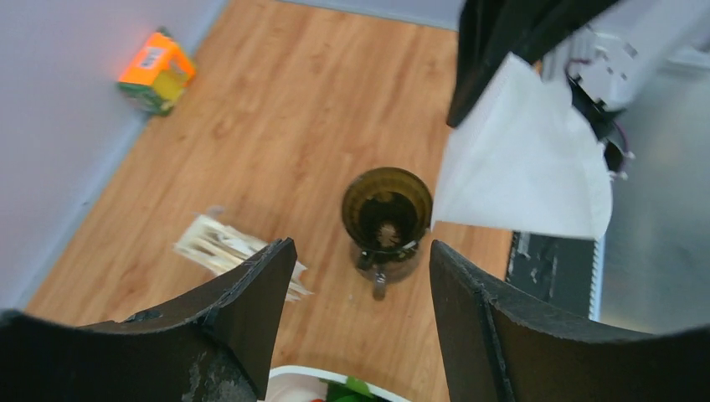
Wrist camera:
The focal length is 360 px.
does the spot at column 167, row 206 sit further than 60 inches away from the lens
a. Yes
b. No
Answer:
b
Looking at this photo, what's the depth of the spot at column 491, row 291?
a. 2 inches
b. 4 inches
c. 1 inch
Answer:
b
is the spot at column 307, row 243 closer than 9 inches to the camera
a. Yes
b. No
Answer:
b
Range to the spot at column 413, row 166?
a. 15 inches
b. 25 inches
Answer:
b
